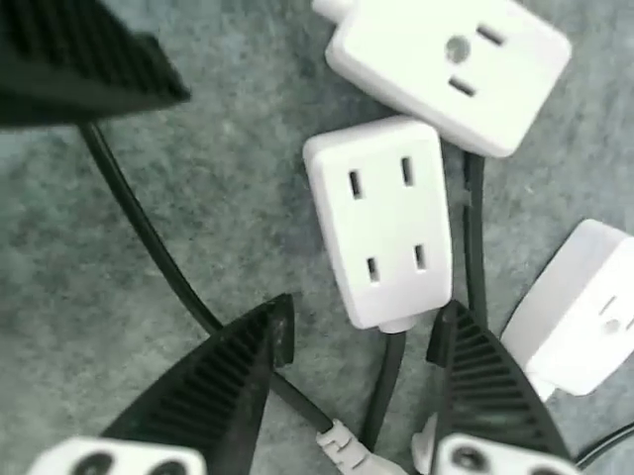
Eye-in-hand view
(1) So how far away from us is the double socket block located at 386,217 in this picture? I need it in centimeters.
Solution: 11.3
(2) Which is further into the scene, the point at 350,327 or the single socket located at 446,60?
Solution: point at 350,327
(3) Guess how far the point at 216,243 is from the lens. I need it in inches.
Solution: 5.0
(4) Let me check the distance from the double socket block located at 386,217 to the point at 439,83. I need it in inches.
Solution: 1.3
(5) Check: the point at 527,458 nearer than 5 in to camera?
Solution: Yes.
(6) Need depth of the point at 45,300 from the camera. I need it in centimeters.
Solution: 11.9
